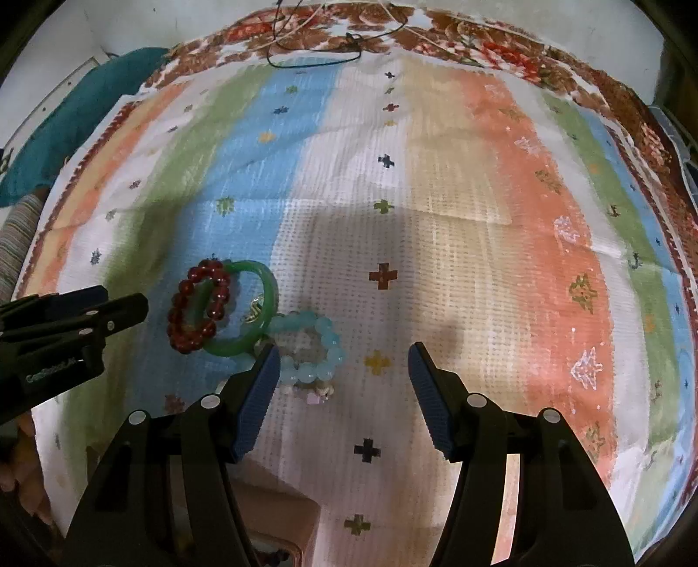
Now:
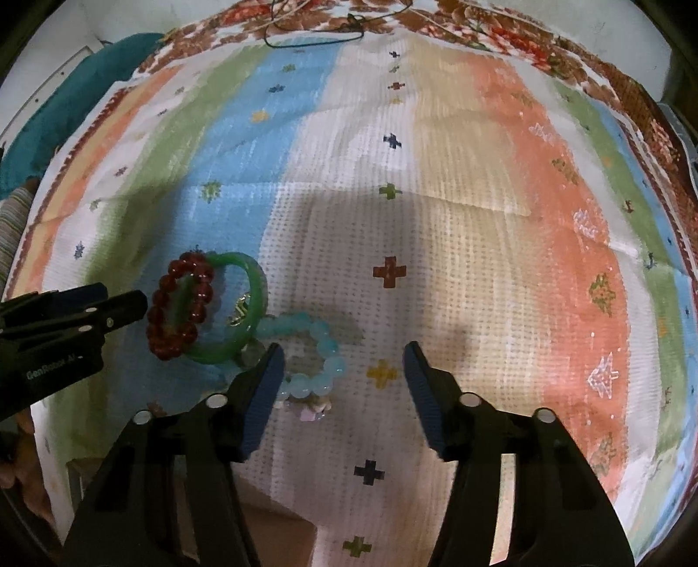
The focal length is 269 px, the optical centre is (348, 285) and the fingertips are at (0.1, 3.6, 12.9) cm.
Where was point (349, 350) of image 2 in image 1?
[348, 342]
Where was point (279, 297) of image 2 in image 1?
[289, 298]
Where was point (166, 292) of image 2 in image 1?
[185, 295]
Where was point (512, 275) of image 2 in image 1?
[493, 277]
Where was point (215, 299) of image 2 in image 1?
[231, 301]
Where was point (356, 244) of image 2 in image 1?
[354, 253]
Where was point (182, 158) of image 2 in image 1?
[195, 175]
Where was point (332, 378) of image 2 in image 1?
[334, 366]
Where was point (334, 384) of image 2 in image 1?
[336, 371]
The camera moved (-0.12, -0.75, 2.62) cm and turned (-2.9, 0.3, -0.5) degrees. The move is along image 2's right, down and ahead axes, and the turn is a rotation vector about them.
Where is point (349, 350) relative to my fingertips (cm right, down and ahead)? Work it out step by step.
Match in image 1: (348, 342)
Lens distortion: small
Corrected for the turn = (348, 342) rotated by (2.9, -0.3, 0.5) degrees = (346, 328)
Parallax in y = 328 - 350 = -22 px
Pixels from centre = 328 - 285 = 43 px
Depth = (focal length · move down - pixels from centre · move ahead) / parallax = (269 · (-0.75) - 43 · 2.62) / (-22) = (-201.75 - 112.66) / (-22) = -314.41 / (-22) = 14.3 cm
Right of the camera ≈ 0.0 cm
Down from the camera ≈ 3.6 cm
Offset = (right, down, depth) - fingertips = (0.0, 3.6, 14.3) - (0.1, 3.6, 12.9) = (-0.1, 0.0, 1.4) cm
Between the fingers? maybe
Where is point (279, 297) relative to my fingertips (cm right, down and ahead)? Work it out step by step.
Match in image 1: (289, 298)
Lens distortion: small
Corrected for the turn = (289, 298) rotated by (2.9, -0.3, 0.5) degrees = (288, 284)
Parallax in y = 284 - 297 = -13 px
Pixels from centre = 284 - 285 = -1 px
Depth = (focal length · move down - pixels from centre · move ahead) / parallax = (269 · (-0.75) - (-1) · 2.62) / (-13) = (-201.75 - (-2.62)) / (-13) = -199.13 / (-13) = 15.3 cm
Right of the camera = (x - centre x) · depth / focal length = (279 - 348) · 15.3 / 269 = -3.9 cm
Down from the camera = (y - centre y) · depth / focal length = (297 - 285) · 15.3 / 269 = 0.7 cm
Offset = (right, down, depth) - fingertips = (-3.9, 0.7, 15.3) - (0.1, 3.6, 12.9) = (-4.0, -2.9, 2.4) cm
Between the fingers? no
